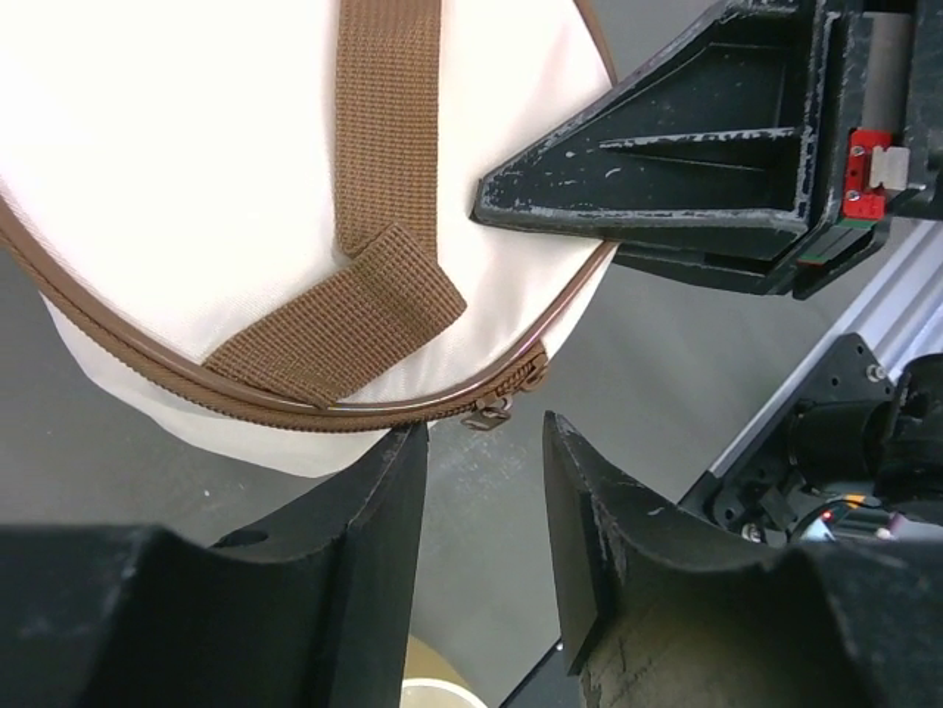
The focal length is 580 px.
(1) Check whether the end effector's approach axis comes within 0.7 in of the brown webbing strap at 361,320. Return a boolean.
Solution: False
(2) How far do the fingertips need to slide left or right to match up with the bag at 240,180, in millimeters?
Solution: 55 mm to the left
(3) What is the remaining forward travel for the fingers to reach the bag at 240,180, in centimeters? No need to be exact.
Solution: Approximately 3 cm
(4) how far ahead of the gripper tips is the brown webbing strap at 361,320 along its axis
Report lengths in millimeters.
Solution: Approximately 8 mm
